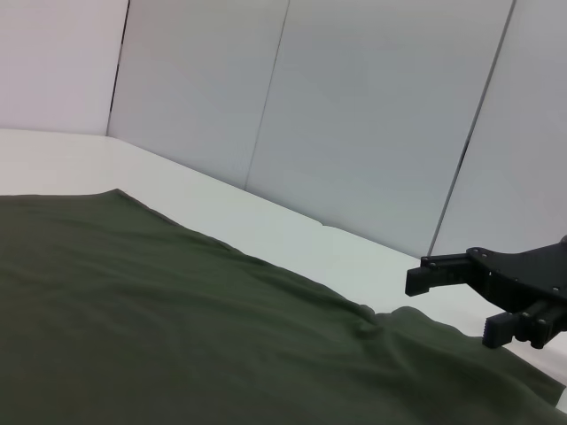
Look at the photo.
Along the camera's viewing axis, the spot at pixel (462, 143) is 83.7 centimetres out.
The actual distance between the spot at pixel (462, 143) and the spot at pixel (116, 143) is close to 70.8 centimetres.
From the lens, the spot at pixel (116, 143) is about 116.1 centimetres away.
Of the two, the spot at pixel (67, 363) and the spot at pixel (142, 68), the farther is the spot at pixel (142, 68).
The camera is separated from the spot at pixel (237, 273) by 61.1 centimetres.
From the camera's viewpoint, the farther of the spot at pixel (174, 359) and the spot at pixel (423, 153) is the spot at pixel (423, 153).
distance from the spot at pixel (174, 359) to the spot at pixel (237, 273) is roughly 21.3 centimetres
